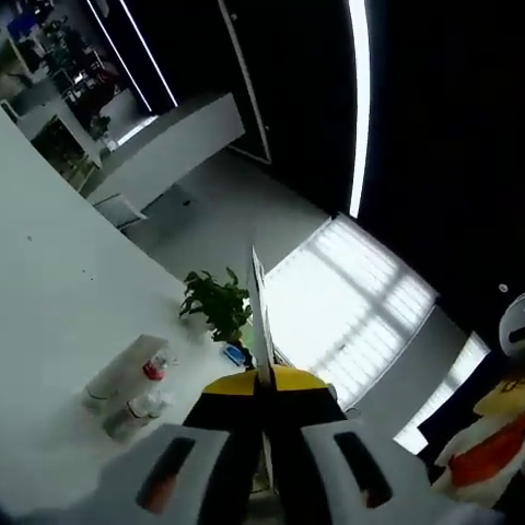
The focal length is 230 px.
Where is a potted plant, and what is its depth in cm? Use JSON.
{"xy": [218, 304], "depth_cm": 100.9}
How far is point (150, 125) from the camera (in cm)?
253.4
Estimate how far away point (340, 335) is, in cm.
228.4
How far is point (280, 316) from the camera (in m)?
2.543
